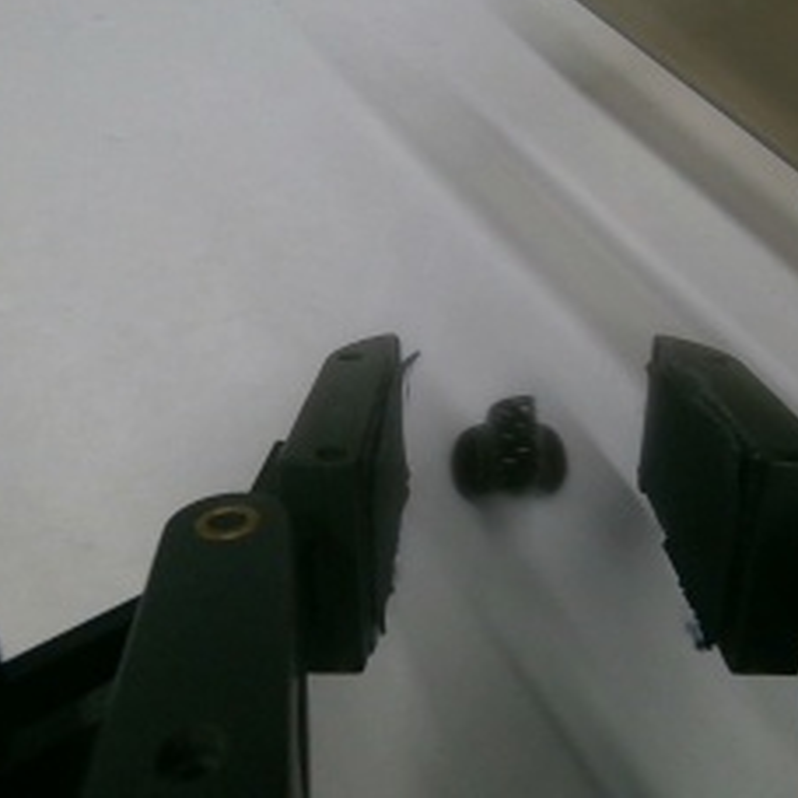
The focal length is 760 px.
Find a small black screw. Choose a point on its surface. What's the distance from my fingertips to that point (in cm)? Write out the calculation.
Where the fingertips would meet: pixel (524, 422), depth ≈ 11.2 cm
Small black screw: pixel (509, 449), depth ≈ 11.4 cm
Ahead = object depth - fingertip depth = 11.4 - 11.2 = 0.2 cm
Right of the fingertips ≈ -0.2 cm
Down from the fingertips ≈ 0.4 cm
Straight-line distance = √(ahead² + right² + down²) = √(0.2² + (-0.2)² + 0.4²) = 0.5 cm
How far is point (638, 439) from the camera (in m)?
0.118
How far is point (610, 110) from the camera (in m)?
0.153
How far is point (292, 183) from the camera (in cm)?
14.0
